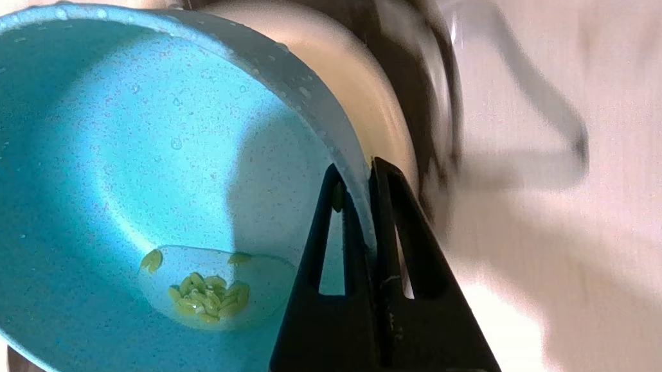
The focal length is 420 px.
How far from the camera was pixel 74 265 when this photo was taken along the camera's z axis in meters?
0.17

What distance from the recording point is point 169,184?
174 millimetres

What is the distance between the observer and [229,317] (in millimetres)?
179

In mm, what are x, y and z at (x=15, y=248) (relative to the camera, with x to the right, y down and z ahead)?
(-117, 23, 150)

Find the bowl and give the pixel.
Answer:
(105, 182)

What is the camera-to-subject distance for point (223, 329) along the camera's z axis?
179 millimetres

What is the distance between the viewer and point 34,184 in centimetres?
15.3

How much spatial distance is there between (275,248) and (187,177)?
1.91 inches

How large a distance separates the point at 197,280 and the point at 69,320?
0.165 ft

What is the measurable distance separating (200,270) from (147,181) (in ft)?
0.15

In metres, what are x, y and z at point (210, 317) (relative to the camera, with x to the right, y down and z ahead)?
(-0.052, 0.057, 0.179)

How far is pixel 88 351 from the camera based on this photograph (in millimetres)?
157

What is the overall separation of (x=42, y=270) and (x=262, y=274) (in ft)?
0.28

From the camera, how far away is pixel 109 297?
17.4 cm

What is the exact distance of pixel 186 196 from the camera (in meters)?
0.18
